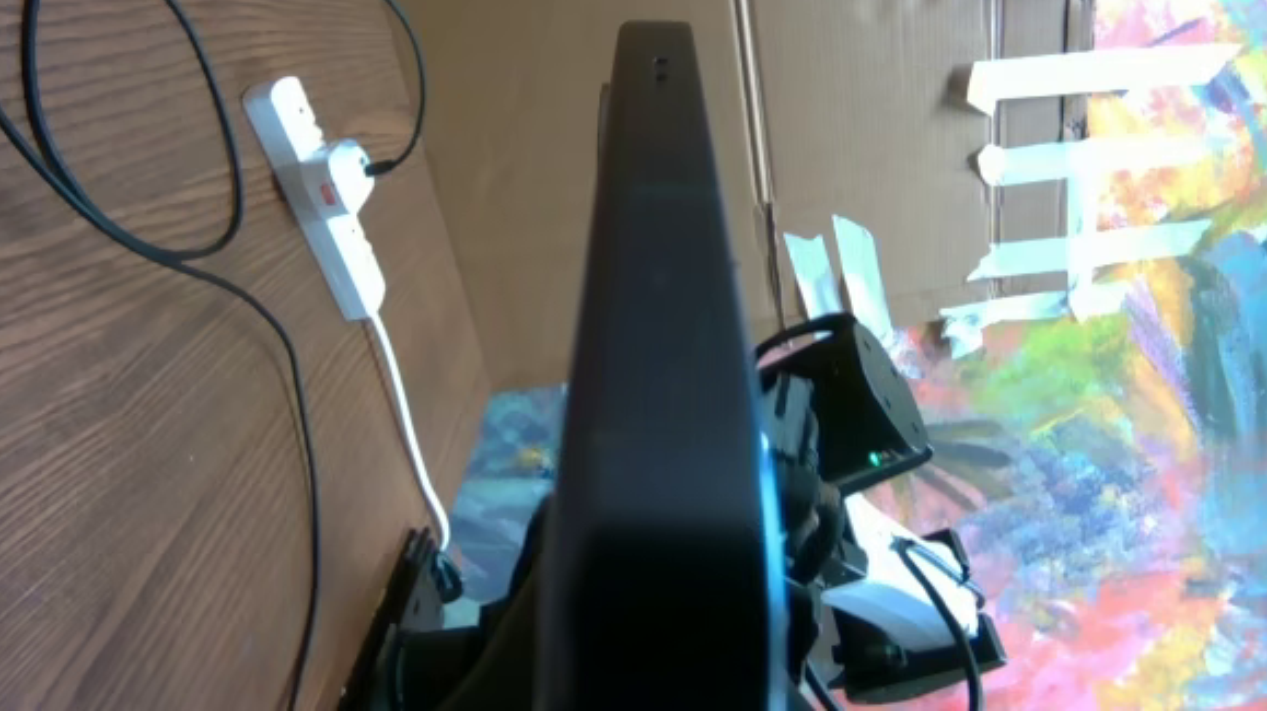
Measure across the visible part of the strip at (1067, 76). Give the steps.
Actual size ≈ 35.0 cm
Endpoints: (968, 89), (1233, 56)
Size in the image = √((1233 − 968)² + (89 − 56)²) = 267 px
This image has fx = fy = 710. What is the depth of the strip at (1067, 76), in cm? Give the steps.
Depth = focal length × actual size / size in the image = 710 × 35.0 / 267 = 93.1 cm
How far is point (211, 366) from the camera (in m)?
0.43
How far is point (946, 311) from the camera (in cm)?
100.5
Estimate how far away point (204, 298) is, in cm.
43.9
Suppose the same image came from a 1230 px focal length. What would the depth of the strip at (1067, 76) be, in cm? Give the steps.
Depth = focal length × actual size / size in the image = 1230 × 35.0 / 267 = 161.2 cm
